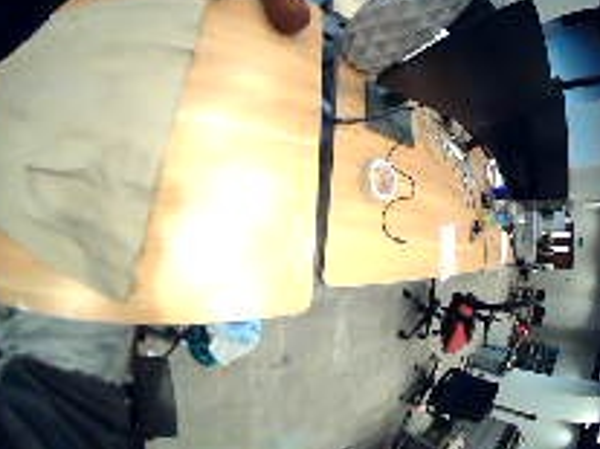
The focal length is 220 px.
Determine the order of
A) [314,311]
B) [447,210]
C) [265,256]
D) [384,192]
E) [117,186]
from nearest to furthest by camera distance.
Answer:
1. [117,186]
2. [265,256]
3. [384,192]
4. [447,210]
5. [314,311]

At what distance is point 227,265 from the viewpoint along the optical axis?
34.6 centimetres

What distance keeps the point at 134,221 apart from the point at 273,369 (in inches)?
50.04

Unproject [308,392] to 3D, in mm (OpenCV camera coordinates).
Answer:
(69, 1149, 1295)

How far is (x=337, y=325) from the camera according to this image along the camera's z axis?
1429 mm

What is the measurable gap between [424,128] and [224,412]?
176.7 cm

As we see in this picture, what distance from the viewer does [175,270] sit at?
0.304 metres

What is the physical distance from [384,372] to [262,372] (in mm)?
1166

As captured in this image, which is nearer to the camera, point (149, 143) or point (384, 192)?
point (149, 143)

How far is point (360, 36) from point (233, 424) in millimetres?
1893

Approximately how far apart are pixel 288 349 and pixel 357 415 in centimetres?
110.4

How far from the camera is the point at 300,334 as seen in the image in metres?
1.289

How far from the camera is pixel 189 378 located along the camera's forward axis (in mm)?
959

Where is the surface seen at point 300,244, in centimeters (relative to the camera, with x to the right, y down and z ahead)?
(0.0, 3.8, 41.3)

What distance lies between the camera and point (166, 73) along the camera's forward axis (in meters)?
0.291

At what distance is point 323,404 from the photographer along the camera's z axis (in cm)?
134.4

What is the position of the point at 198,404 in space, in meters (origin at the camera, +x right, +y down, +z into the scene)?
(-0.562, 1.012, 0.955)

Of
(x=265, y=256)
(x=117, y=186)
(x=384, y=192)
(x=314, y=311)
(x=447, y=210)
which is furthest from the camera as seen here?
(x=314, y=311)

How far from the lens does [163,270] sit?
295mm

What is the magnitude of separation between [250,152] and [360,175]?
311 millimetres

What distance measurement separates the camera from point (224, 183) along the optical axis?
34.9cm

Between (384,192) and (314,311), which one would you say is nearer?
(384,192)

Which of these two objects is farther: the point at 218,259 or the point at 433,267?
the point at 433,267
